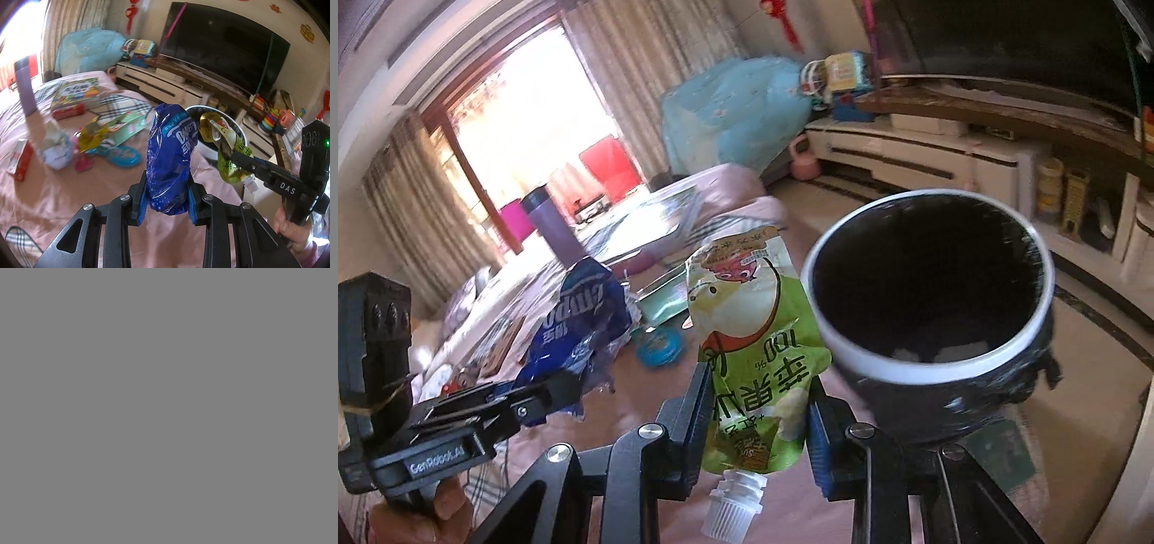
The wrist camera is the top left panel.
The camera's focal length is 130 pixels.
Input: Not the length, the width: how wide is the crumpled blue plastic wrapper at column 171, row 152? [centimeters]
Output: 3.8 centimetres
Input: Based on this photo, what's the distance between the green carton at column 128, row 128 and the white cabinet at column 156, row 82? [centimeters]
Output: 109.4 centimetres
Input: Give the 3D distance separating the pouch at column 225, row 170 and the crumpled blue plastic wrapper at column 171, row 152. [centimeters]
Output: 10.2 centimetres
